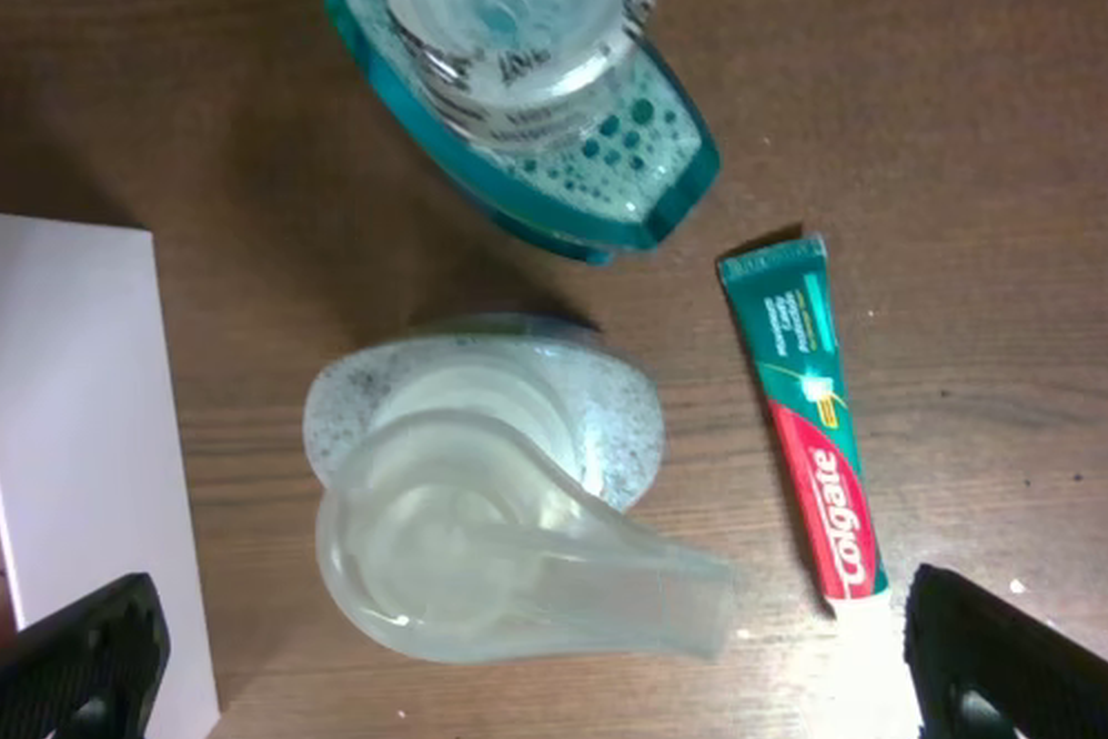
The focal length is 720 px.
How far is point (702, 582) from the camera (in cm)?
9.4
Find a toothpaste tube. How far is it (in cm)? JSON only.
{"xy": [773, 278], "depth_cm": 24.4}
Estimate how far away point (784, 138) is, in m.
0.247
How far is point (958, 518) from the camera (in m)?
0.260
